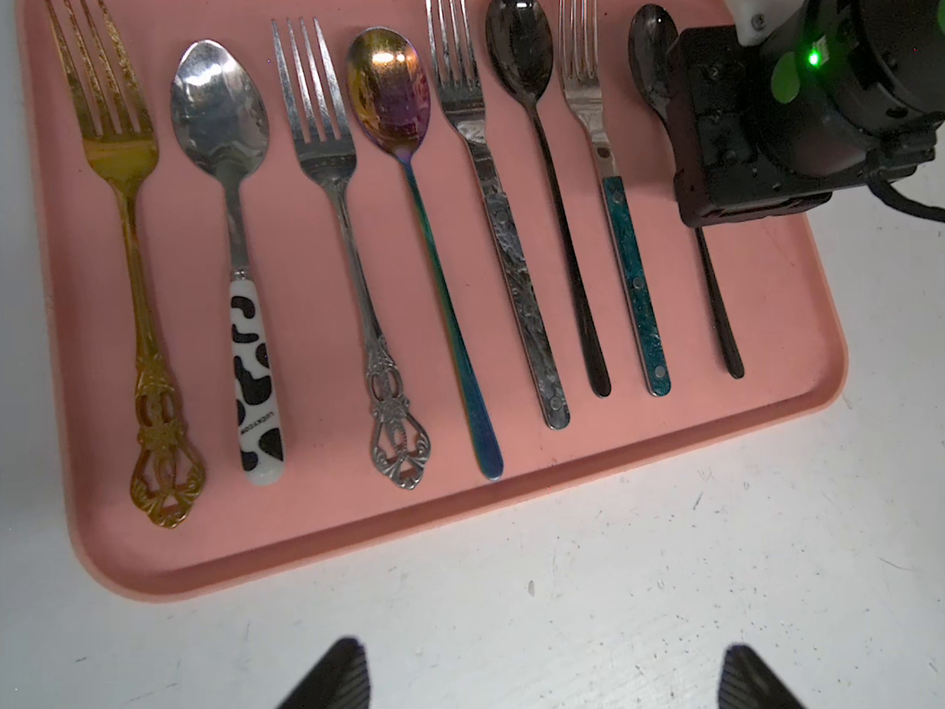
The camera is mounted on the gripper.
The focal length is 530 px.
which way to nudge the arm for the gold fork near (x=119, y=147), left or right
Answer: left
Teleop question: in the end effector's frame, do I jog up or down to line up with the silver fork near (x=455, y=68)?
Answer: up
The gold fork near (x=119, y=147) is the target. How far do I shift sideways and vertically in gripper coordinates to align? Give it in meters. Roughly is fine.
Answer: left: 0.19 m; up: 0.06 m
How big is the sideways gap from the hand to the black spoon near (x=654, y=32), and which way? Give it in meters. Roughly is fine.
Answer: right: 0.06 m
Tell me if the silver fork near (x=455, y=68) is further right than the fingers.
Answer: nope
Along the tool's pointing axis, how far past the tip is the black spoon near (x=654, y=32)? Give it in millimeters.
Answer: 287 mm
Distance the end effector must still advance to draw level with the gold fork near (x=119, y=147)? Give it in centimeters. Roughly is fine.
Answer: 18 cm
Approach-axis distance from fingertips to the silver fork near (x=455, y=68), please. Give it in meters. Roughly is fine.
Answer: 0.26 m
